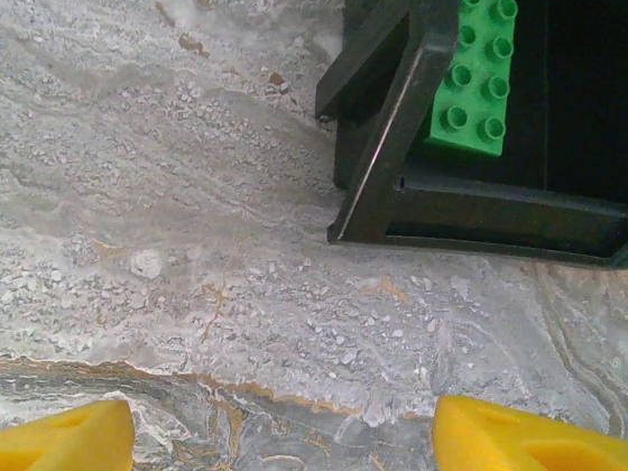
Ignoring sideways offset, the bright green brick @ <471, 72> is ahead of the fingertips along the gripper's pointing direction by 108 mm.
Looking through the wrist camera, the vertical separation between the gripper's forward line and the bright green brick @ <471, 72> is 64 mm up.
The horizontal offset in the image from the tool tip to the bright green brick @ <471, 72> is 70 mm right.
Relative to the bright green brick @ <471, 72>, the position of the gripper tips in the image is lower.
